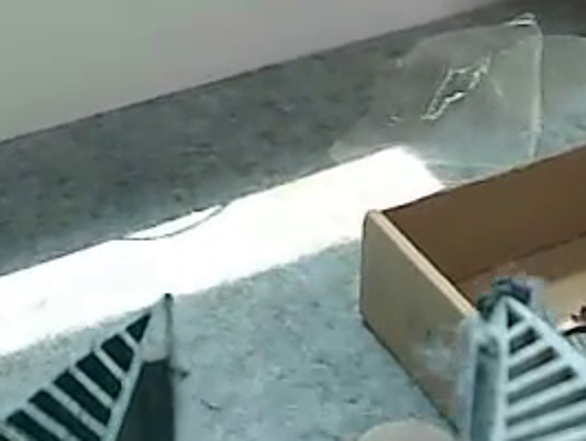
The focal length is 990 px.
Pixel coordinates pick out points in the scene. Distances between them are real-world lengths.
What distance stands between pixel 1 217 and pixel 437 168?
209 millimetres

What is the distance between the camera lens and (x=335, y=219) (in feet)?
1.491

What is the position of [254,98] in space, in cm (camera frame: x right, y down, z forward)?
(-2.1, -6.7, 54.4)

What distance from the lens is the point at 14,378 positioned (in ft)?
1.224

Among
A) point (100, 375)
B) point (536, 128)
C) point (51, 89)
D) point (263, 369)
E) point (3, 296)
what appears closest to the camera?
point (100, 375)

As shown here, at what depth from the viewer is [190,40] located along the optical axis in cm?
54.0

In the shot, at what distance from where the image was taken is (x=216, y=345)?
0.388 m

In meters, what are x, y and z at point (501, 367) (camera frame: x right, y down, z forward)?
(0.023, 0.016, 0.115)

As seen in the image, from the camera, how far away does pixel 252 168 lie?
488 mm

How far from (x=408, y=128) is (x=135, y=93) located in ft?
0.492

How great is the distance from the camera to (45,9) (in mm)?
487

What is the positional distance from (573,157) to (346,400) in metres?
0.138

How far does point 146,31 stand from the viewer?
0.523m

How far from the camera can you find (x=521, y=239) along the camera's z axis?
1.380ft

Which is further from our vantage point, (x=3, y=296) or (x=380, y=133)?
(x=380, y=133)

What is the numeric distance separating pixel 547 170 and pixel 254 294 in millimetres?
128

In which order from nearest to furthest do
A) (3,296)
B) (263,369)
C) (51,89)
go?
(263,369) → (3,296) → (51,89)

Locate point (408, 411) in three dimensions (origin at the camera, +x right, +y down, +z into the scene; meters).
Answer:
(0.041, 0.068, 0.362)

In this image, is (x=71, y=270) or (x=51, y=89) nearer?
(x=71, y=270)

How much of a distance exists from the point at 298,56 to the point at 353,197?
14.6 cm

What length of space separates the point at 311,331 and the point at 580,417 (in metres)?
0.288

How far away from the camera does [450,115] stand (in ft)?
1.672

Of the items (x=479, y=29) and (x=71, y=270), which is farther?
(x=479, y=29)
